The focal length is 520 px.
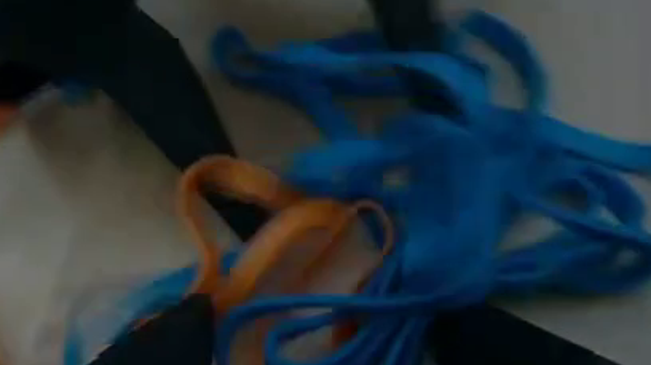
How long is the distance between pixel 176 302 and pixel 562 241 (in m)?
0.079

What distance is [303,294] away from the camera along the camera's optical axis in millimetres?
107

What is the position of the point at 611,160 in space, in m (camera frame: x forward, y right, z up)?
(0.104, 0.054, 0.004)

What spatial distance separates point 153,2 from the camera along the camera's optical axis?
0.156 m

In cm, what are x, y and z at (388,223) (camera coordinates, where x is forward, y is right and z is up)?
(10.8, 1.3, -0.9)

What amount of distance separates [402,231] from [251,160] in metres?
0.040

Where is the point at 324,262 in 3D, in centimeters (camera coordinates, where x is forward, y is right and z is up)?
(11.0, 0.0, -1.7)

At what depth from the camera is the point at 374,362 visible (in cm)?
9.7

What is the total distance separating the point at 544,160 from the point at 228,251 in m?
0.068

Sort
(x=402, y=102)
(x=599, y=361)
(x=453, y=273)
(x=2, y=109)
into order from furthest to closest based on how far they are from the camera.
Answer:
(x=2, y=109) → (x=402, y=102) → (x=453, y=273) → (x=599, y=361)

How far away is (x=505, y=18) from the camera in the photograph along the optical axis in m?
0.127

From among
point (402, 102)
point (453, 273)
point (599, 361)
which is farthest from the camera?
point (402, 102)

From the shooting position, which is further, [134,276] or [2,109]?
[2,109]

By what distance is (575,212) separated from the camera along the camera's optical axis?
9.8 cm

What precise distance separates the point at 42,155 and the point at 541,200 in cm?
12.5

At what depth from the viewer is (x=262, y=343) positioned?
0.103 m

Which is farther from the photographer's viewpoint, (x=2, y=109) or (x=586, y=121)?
(x=2, y=109)

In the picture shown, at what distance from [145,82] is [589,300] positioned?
10.2 centimetres

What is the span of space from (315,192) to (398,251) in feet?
0.073

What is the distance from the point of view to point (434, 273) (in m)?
0.098

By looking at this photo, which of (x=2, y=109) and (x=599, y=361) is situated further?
(x=2, y=109)

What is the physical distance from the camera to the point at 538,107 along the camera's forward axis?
0.368 feet

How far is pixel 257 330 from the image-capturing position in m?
0.104
